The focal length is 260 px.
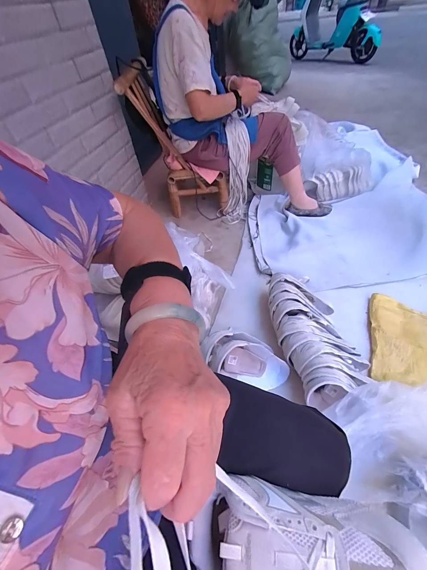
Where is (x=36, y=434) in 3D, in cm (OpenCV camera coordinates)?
(-12.5, 10.6, 18.6)

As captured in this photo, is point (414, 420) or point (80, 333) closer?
point (80, 333)

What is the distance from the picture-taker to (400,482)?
0.512 meters

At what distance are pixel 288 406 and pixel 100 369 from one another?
26.7cm

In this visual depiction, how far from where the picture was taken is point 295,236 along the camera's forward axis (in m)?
1.181

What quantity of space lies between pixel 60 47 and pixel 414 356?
1.448 m

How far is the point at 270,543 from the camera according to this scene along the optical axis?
0.265 meters

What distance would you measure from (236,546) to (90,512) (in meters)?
0.151

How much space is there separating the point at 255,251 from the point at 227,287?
30.6 centimetres

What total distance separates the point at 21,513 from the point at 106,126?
1235mm

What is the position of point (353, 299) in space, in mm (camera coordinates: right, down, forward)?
(522, 52, 976)

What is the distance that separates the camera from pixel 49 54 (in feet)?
2.579

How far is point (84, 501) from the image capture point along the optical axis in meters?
0.231

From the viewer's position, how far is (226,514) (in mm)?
317

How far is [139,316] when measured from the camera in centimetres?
20.6

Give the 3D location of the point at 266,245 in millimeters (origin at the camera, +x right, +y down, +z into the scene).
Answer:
(244, -180, 1211)

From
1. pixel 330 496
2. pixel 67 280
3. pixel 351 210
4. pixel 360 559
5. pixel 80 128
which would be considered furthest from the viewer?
pixel 351 210

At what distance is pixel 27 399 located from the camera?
7.44 inches

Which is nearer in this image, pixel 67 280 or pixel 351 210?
pixel 67 280

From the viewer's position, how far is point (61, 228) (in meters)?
0.221

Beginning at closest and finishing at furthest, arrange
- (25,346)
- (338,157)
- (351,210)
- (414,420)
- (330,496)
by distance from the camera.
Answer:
(25,346), (330,496), (414,420), (351,210), (338,157)

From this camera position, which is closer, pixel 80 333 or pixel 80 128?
pixel 80 333

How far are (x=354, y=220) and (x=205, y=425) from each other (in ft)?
4.256
